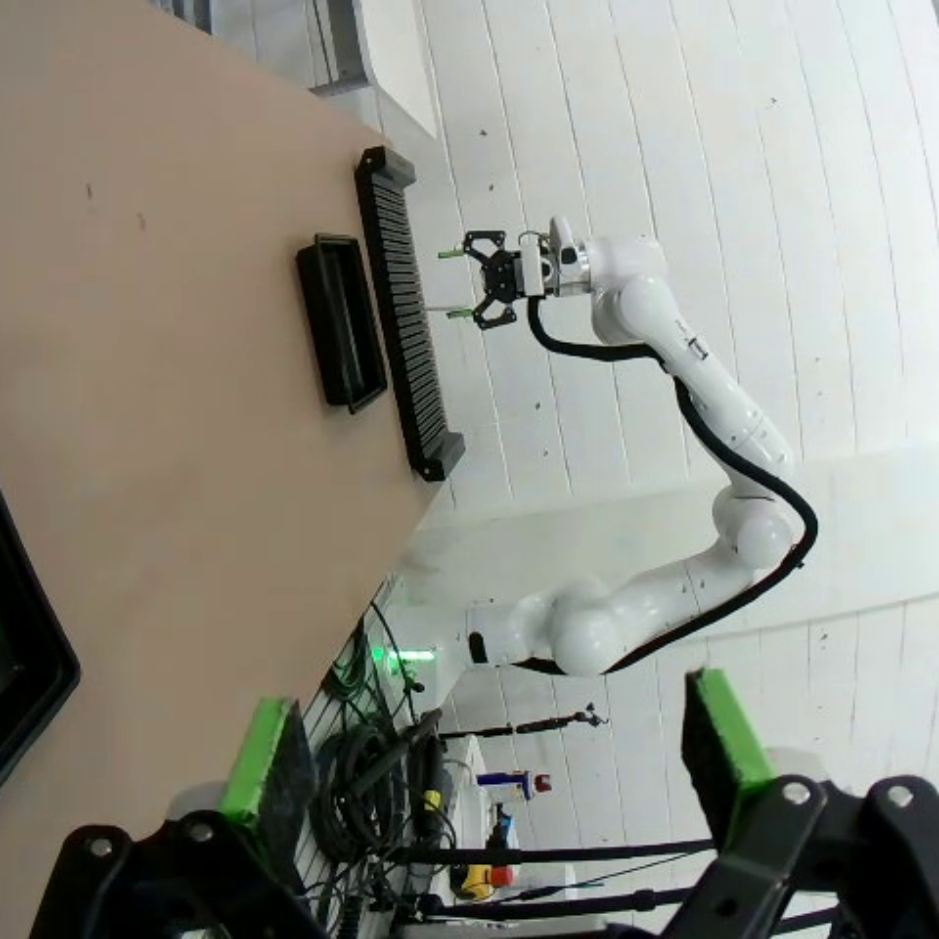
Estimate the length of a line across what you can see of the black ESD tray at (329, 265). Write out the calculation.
True size ≈ 19.0 cm
Edge pixels: (324, 236), (359, 409)
Size in the image = √((359 - 324)² + (409 - 236)²) = 177 px
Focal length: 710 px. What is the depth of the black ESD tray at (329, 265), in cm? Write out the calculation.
Depth = focal length × true size / size in the image = 710 × 19.0 / 177 = 76.2 cm
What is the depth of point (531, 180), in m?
1.950
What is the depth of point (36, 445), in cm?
30.2
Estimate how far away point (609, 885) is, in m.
2.571
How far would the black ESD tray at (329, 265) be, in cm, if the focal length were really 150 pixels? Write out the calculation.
Depth = focal length × true size / size in the image = 150 × 19.0 / 177 = 16.1 cm
